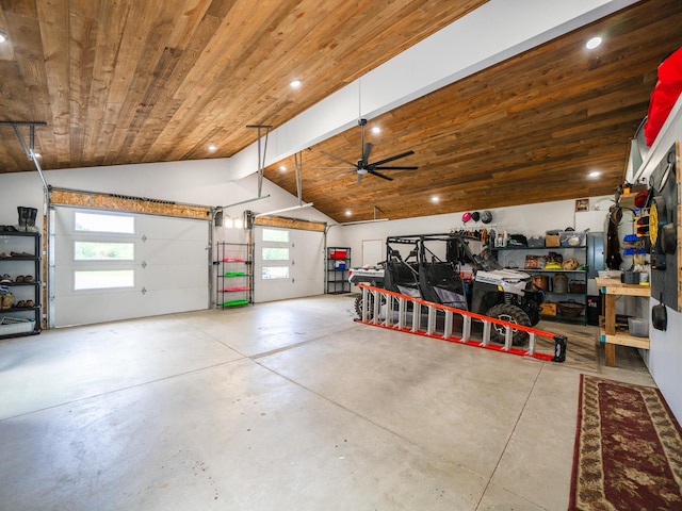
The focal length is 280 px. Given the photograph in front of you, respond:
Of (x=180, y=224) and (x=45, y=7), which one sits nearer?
(x=45, y=7)

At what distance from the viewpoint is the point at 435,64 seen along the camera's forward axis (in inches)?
129

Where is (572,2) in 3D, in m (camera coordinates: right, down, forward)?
(1.95, -2.13, 2.38)

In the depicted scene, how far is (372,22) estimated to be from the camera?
116 inches

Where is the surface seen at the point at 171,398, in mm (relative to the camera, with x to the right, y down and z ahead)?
(-1622, 1368, 2707)

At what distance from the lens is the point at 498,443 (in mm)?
2041

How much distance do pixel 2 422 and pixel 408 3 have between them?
5.12 metres

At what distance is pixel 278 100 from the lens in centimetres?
446

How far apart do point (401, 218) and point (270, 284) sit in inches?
191

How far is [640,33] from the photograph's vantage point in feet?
10.3

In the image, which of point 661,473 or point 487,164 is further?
point 487,164

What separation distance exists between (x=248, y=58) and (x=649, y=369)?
5.77m

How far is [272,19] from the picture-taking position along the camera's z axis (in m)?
2.69

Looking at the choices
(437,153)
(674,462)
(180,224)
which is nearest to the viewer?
(674,462)

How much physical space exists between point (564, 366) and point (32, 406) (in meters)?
5.63

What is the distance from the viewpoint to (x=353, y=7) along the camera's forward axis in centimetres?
269

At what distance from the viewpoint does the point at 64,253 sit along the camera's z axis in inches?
222

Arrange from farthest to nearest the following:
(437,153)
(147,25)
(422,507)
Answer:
(437,153) > (147,25) > (422,507)

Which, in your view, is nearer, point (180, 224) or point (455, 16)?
point (455, 16)

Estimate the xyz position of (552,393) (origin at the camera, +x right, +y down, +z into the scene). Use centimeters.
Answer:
(209, 137, 281)

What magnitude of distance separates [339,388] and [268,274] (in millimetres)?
6717

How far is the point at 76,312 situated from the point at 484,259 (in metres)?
8.35

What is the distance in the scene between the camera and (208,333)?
201 inches
